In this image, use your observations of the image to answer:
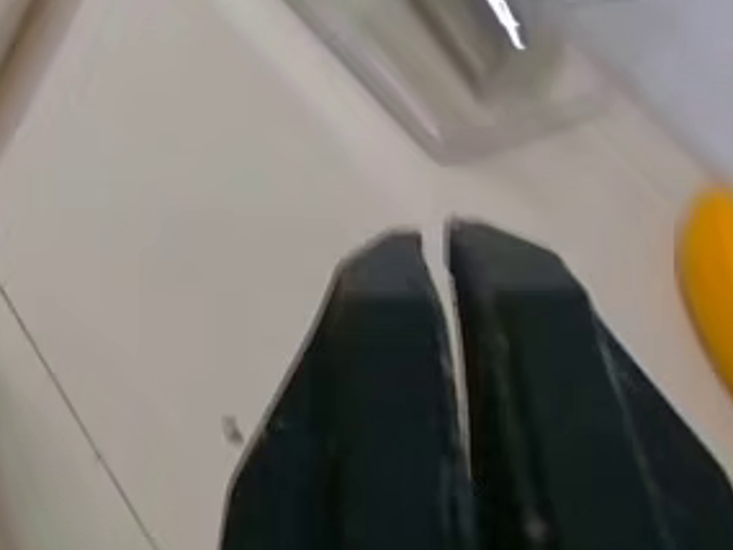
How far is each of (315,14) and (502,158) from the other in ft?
0.368

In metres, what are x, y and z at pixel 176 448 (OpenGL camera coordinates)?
(-0.056, -0.051, -0.304)

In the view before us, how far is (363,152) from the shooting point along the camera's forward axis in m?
0.429

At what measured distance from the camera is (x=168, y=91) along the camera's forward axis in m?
0.393

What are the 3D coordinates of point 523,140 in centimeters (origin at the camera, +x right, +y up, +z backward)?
(7.6, 6.6, -49.5)

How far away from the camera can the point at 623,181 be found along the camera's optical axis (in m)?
0.515

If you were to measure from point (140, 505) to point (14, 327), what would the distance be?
0.065m

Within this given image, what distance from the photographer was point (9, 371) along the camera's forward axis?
292mm

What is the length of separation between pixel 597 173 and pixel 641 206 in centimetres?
2.7

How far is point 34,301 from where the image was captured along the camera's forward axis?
0.309m

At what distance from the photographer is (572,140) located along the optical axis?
1.696 ft

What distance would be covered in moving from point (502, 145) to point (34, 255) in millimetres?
243

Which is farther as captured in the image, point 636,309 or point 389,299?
point 636,309

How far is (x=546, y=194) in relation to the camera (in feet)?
1.561

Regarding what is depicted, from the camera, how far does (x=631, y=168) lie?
0.525 m

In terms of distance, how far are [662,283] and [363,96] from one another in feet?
0.533

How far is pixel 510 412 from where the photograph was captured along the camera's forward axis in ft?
0.227

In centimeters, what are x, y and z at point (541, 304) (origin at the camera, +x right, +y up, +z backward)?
(1.3, -0.2, -7.5)
